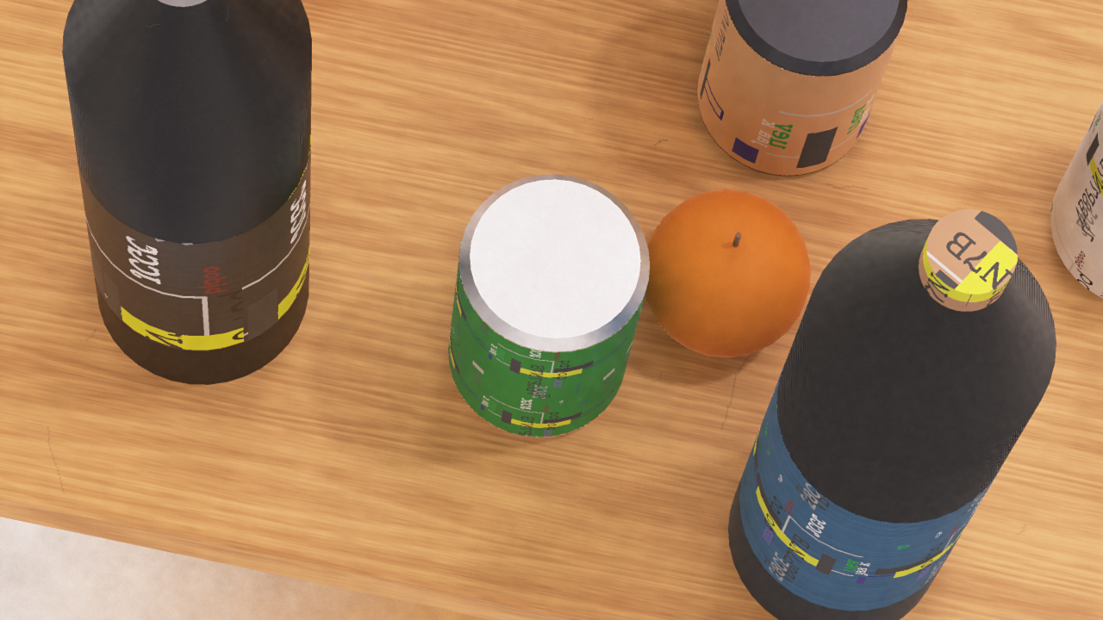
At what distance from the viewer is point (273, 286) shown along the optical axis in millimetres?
1367

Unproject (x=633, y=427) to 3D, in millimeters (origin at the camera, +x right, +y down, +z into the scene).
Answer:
(34, 49, 1444)

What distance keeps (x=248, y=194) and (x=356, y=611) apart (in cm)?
104.2

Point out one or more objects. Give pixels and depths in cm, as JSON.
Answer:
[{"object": "bottle", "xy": [890, 418], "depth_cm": 119.3}]

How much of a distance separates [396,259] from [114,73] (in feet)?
0.91

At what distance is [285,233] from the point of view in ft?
4.36

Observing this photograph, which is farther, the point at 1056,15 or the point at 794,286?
the point at 1056,15

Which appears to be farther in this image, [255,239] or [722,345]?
[722,345]

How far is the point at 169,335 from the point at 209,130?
0.19 metres

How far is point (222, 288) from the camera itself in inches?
52.71

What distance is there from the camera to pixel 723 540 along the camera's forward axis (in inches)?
56.25

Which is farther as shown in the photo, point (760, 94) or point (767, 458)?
point (760, 94)

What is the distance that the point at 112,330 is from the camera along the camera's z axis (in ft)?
4.69

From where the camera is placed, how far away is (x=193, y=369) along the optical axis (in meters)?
1.42

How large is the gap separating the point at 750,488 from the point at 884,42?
0.615ft

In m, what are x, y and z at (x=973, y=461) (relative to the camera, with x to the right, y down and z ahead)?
(0.147, 0.053, 1.217)

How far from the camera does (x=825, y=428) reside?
1.23 meters

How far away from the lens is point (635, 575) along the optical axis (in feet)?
4.66
